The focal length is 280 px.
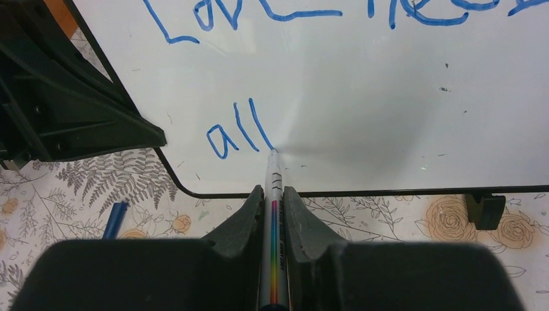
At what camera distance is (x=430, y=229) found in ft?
0.733

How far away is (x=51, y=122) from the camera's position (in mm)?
198

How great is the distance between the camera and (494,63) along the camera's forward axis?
13.9 cm

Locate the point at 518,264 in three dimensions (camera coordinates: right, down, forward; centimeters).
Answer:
(17.8, 7.8, 20.5)

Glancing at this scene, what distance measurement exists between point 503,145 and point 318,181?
0.118 metres

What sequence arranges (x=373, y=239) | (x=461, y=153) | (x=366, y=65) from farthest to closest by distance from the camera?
1. (x=373, y=239)
2. (x=461, y=153)
3. (x=366, y=65)

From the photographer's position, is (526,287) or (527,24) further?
(526,287)

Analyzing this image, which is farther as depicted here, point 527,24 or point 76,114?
point 76,114

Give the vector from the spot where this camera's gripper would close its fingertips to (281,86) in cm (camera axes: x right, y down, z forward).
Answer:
(0.3, -6.2, 2.1)

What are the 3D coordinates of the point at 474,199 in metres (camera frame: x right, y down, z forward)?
(0.144, 0.030, 0.203)

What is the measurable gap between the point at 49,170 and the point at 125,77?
21.8 cm

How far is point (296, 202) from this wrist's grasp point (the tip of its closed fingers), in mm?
31

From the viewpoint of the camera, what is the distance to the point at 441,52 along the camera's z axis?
141 mm

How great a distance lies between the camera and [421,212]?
0.228m

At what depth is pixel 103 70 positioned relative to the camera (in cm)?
34.6

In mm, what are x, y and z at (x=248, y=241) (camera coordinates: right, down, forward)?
(-8, 23, 78)

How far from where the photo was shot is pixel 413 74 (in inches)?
5.92

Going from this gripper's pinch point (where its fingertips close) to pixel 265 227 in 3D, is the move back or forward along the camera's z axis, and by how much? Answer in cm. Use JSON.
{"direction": "back", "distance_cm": 3.7}

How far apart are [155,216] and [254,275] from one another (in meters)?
0.231

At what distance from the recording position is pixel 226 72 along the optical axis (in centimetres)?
17.3

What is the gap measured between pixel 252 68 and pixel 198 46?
0.034 m

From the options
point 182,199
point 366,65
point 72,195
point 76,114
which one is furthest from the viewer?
point 72,195

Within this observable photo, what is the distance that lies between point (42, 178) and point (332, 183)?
33.0 cm

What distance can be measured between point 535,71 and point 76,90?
266mm

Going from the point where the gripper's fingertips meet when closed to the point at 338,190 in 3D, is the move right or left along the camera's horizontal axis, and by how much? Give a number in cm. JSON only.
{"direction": "right", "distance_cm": 4.8}

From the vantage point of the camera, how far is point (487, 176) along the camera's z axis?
18.2cm

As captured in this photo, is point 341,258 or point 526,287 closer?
point 341,258
